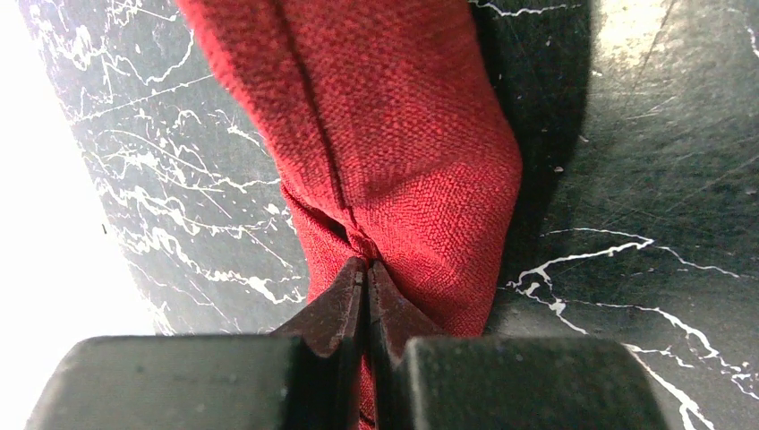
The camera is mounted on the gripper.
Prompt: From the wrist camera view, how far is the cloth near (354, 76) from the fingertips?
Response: 80mm

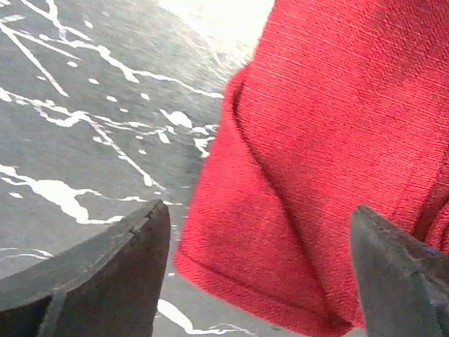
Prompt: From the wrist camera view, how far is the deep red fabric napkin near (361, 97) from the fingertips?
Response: 63mm

